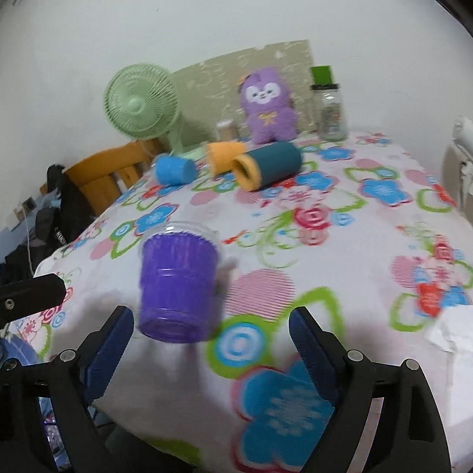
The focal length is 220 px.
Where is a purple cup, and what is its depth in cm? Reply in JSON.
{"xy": [181, 255], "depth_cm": 16.8}
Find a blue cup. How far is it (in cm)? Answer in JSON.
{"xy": [171, 170], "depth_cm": 43.9}
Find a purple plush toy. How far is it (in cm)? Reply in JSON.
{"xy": [271, 119], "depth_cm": 48.0}
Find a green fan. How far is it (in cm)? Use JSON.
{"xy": [140, 100], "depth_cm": 44.0}
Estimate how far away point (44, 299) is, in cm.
9.6
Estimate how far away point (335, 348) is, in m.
0.075
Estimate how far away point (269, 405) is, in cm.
11.5
